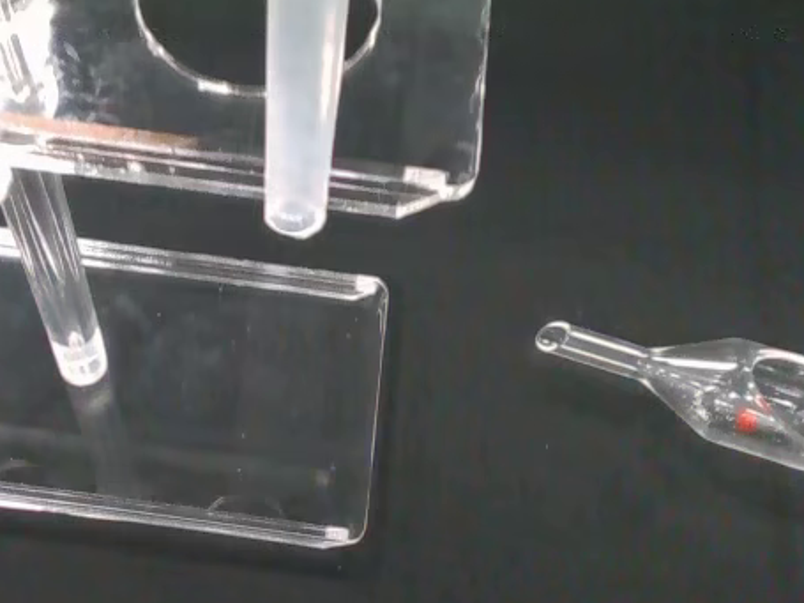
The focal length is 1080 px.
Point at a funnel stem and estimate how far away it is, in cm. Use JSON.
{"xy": [580, 345], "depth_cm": 37.0}
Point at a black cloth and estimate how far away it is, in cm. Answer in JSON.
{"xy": [575, 561], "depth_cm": 34.2}
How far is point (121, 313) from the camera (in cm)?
37.3
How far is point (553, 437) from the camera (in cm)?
36.0
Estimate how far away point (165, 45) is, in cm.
20.5
